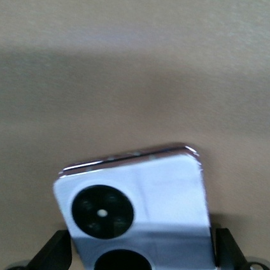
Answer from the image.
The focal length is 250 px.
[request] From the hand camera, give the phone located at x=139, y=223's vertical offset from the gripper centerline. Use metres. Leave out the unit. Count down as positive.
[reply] -0.023
